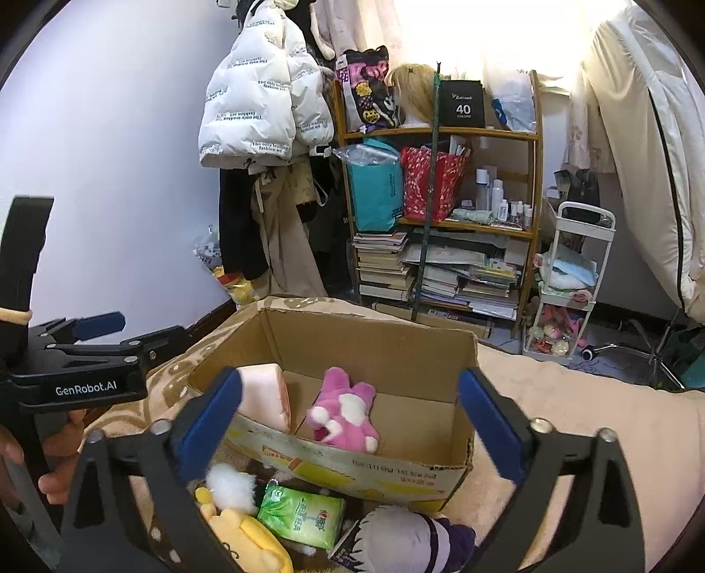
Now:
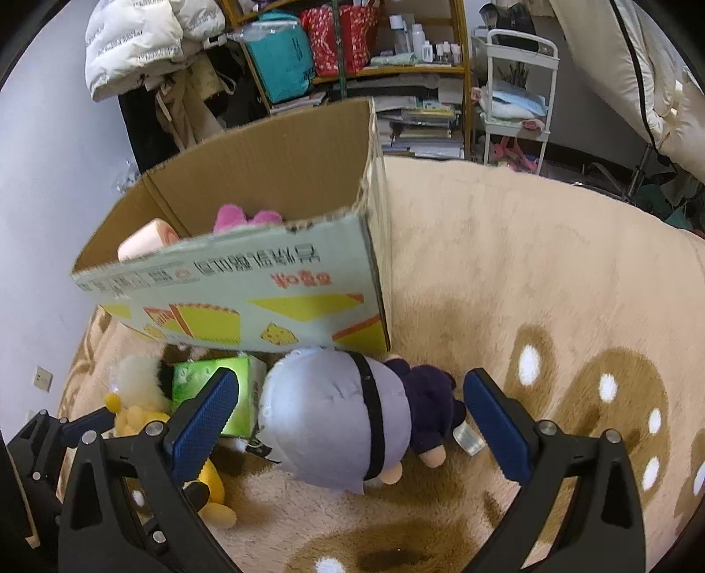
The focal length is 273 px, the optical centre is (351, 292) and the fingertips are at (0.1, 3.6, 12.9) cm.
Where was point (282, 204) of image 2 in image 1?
[379, 379]
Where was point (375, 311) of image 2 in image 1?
[445, 497]
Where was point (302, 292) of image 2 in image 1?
[411, 485]
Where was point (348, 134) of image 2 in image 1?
[453, 356]
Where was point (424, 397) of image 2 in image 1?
[459, 545]
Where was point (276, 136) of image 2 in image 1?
[395, 336]
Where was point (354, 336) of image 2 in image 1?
[423, 503]
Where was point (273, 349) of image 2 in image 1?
[358, 496]
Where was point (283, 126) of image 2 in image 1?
[403, 331]
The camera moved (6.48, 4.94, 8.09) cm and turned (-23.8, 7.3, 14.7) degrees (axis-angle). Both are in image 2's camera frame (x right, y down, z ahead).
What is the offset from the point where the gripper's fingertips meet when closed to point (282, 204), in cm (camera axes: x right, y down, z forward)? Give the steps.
Match in image 1: (379, 379)
Lens distortion: too large to triangulate
Depth ≈ 24.5 cm
Right of the camera ≈ -6.5 cm
Down from the camera ≈ -8.4 cm
Offset = (right, down, depth) - fingertips = (-6.5, -8.4, 24.5) - (0.1, 3.6, 12.9) = (-6.6, -12.0, 11.6) cm
Between the fingers? no
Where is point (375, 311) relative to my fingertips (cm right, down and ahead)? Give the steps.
Match in image 1: (445, 497)
Lens distortion: too large to triangulate
Depth ≈ 12.7 cm
Right of the camera = (x - centre x) · depth / focal length = (375 - 351) · 12.7 / 273 = 1.1 cm
Down from the camera = (y - centre y) · depth / focal length = (311 - 292) · 12.7 / 273 = 0.9 cm
Offset = (right, down, depth) - fingertips = (1.1, 0.9, 12.7) - (0.1, 3.6, 12.9) = (1.0, -2.7, -0.2) cm
Between the fingers? no
